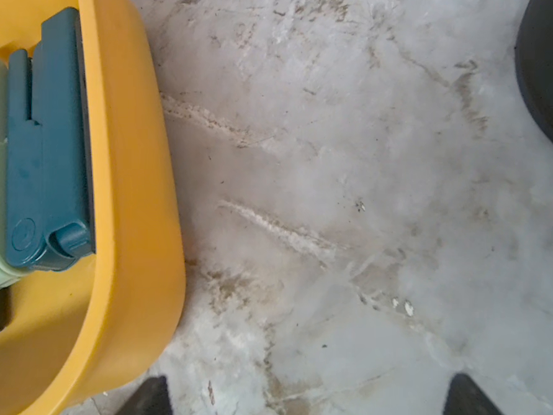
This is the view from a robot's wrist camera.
<question>Depth order question: does the spot at (x=187, y=390) come after the spot at (x=382, y=366) going away from the camera?</question>
<answer>yes</answer>
<question>Depth reading at the spot at (x=326, y=398)? No need to be exact.</question>
<answer>roughly 18 cm</answer>
<question>How far from the camera would you say the spot at (x=342, y=169) is? No need to be exact.</question>
<answer>roughly 20 cm</answer>
